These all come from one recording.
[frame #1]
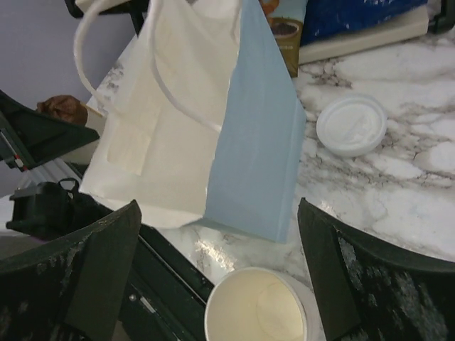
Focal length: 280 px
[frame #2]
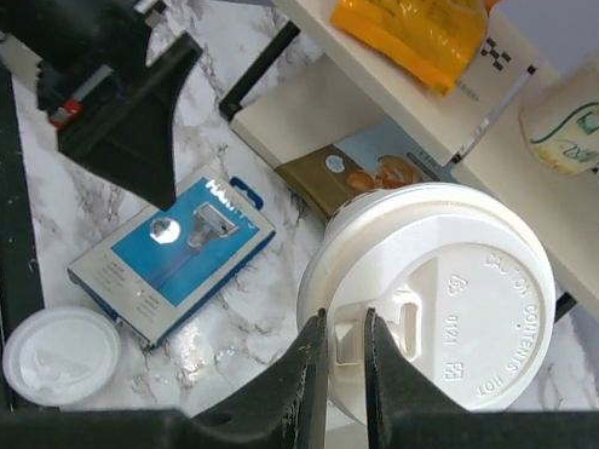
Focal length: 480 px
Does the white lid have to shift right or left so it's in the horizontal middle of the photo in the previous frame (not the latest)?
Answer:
Left
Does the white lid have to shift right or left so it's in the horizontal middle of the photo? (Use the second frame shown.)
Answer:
Right
